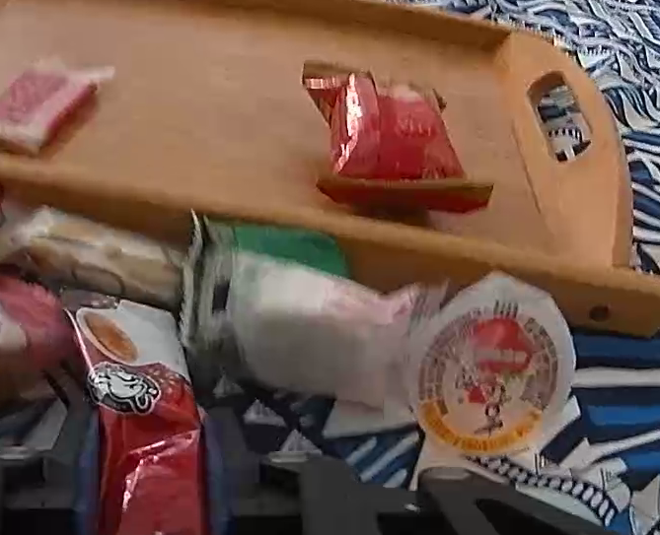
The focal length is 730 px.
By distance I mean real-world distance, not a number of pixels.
what is distance between the spot at (501, 170) and the spot at (515, 462)
15.8 cm
Quick sanity check: the spot at (36, 35) more than 60 cm out from the camera?
no
how far behind the spot at (178, 483), depth-wise, is the spot at (501, 170)?
20.4 cm
Can you tell if the spot at (228, 63) is closer to the camera than the spot at (383, 510)?
no
So how far away from us is the spot at (515, 462) in this picture?
20.1 cm
From the camera, how far is the spot at (254, 33)?
40.1 cm
